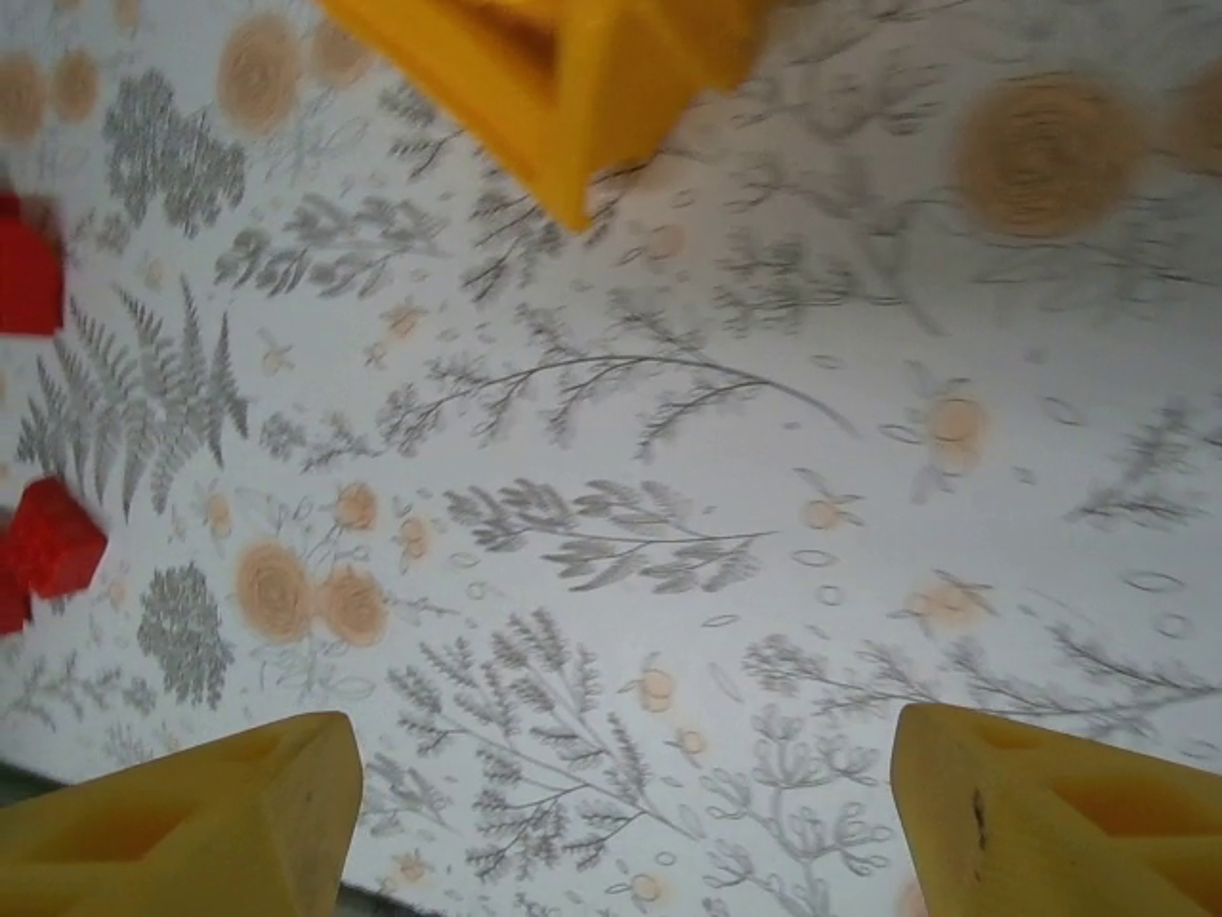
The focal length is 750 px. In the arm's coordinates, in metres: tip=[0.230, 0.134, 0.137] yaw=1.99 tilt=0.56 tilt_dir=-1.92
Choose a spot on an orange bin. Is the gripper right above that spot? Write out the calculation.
Orange bin: at (569, 96)
Going straight down, the gripper lands at: (807, 556)
Gap right in the picture ≈ -0.036 m
Gap up in the picture ≈ 0.108 m
Picture right, in the arm's axes = (cos(yaw), sin(yaw)) = (cos(1.99), sin(1.99)) = (-0.407, 0.913)
Picture up, in the arm's axes = (-sin(yaw), cos(yaw)) = (-0.913, -0.407)
Move = gap right × picture right + gap up × picture up = -0.036 × (-0.407, 0.913) + 0.108 × (-0.913, -0.407) = (-0.084, -0.077) m
New position = tip + move = (0.230, 0.134) + (-0.084, -0.077) = (0.146, 0.057) m
Distance to move = √((-0.084)² + (-0.077)²) = 0.114 m
Lined up (within 0.02 m)? 0.114 ≥ 0.02, so no
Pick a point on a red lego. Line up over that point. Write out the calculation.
Red lego: at (58, 545)
Going straight down, the gripper lands at: (807, 556)
Gap right in the picture ≈ -0.312 m
Gap up in the picture ≈ -0.011 m
Picture right, in the arm's axes = (cos(yaw), sin(yaw)) = (cos(1.99), sin(1.99)) = (-0.407, 0.913)
Picture up, in the arm's axes = (-sin(yaw), cos(yaw)) = (-0.913, -0.407)
Move = gap right × picture right + gap up × picture up = -0.312 × (-0.407, 0.913) + (-0.011) × (-0.913, -0.407) = (0.137, -0.280) m
New position = tip + move = (0.230, 0.134) + (0.137, -0.280) = (0.367, -0.146) m
Distance to move = √(0.137² + (-0.280)²) = 0.312 m
Already lined up (within 0.02 m)? 0.312 ≥ 0.02, so no
